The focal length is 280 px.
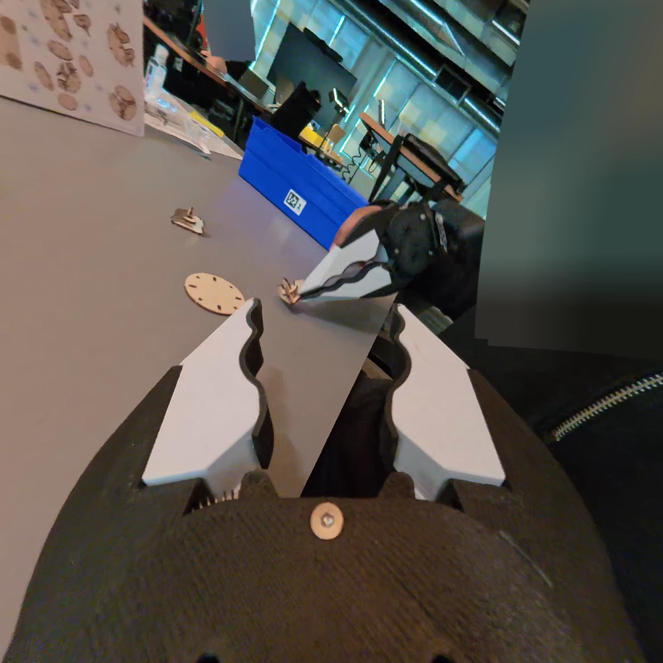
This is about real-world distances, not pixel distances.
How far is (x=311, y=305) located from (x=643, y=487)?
1.002 ft

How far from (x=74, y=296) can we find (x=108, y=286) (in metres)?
0.02

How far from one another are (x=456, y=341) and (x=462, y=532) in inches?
12.14

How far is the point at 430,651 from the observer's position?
0.04 meters

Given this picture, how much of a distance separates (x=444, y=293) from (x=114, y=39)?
1.690 feet

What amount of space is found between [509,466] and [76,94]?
0.51 m

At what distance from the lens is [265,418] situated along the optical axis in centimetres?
7.4

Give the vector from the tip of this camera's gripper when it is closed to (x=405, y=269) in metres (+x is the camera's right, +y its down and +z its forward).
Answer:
(0.081, -0.054, 0.153)

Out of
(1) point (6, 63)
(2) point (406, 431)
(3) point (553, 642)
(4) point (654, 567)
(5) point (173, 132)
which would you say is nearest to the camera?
(3) point (553, 642)

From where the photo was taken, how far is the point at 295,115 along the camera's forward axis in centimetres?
215.5

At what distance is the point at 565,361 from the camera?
237 millimetres

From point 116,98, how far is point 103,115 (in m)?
0.03

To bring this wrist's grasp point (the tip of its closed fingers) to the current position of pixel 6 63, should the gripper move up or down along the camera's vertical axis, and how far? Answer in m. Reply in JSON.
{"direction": "up", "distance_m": 0.238}

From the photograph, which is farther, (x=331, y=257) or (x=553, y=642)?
(x=331, y=257)

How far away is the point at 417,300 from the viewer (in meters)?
1.44

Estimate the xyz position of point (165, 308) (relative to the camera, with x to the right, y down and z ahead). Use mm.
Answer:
(-123, -17, 206)

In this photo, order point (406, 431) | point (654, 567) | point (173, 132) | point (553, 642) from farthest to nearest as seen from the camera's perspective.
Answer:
point (173, 132), point (654, 567), point (406, 431), point (553, 642)

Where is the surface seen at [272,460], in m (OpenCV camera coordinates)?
(-0.036, 0.080, 0.173)

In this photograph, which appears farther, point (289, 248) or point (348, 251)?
point (289, 248)

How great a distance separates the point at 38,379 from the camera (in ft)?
0.43

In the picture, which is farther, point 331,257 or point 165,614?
point 331,257

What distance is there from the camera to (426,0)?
3.88 meters

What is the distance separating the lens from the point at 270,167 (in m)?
0.53

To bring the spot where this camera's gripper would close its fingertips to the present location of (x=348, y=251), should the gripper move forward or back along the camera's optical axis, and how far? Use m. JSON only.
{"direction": "forward", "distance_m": 0.132}

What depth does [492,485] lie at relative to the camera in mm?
60

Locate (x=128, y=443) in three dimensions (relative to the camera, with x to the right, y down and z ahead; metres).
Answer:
(-0.049, 0.027, 0.067)

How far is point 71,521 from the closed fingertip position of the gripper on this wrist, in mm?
122
